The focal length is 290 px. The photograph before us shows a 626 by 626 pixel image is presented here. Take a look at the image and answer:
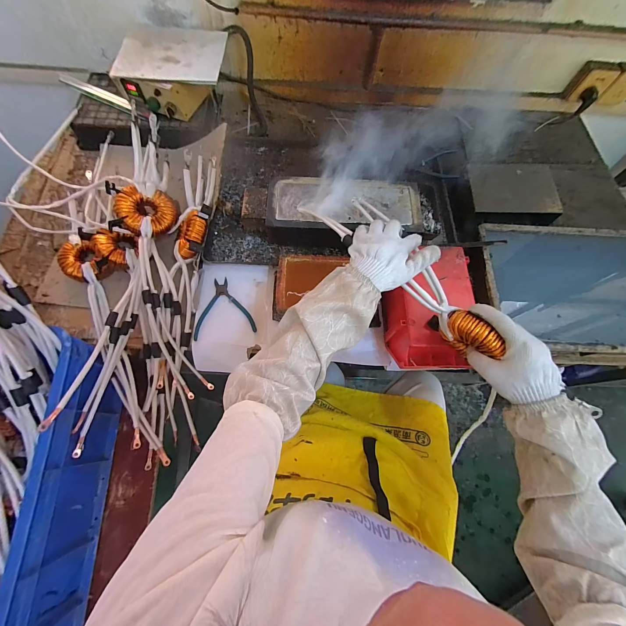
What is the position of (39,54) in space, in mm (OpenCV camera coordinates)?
(-805, -760, 843)

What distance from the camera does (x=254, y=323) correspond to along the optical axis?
0.610 metres

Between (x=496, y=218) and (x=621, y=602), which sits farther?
(x=496, y=218)

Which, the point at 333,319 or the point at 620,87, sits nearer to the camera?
the point at 333,319

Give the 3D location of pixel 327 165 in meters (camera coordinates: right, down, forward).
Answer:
(0.032, -0.326, 0.633)

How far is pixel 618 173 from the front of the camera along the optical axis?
1.102m

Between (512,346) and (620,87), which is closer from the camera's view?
(512,346)

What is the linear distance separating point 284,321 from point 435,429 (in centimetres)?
42.3

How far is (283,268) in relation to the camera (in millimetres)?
591

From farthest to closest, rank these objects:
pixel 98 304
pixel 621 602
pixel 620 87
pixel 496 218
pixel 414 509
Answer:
1. pixel 620 87
2. pixel 496 218
3. pixel 98 304
4. pixel 414 509
5. pixel 621 602

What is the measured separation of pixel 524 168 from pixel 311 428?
0.798m

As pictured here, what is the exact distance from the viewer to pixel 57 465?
0.472 meters

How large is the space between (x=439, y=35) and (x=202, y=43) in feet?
2.065

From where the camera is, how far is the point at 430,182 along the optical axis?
0.760m

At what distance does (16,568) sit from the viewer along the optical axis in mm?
396

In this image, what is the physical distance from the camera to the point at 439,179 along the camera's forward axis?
0.756 metres

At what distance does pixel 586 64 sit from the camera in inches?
31.87

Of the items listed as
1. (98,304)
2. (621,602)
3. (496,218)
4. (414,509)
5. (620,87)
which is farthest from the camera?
(620,87)

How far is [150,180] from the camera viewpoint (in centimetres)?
62.7

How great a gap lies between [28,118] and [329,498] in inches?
68.11

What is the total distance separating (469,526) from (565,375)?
735 mm

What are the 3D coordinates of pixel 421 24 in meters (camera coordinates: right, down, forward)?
(0.282, -0.754, 0.749)

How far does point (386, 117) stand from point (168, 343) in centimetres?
67.3
